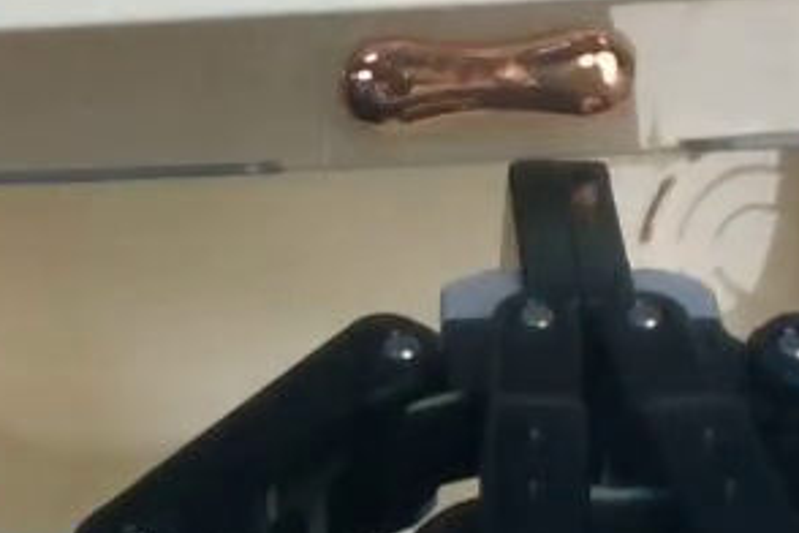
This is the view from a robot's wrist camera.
Operator: will need to grip the copper handle, how wide is it
Robot: 1.0 centimeters.
Operator: Report the longest visible dimension of the copper handle.
a) 2.5 centimeters
b) 4.5 centimeters
Robot: b)
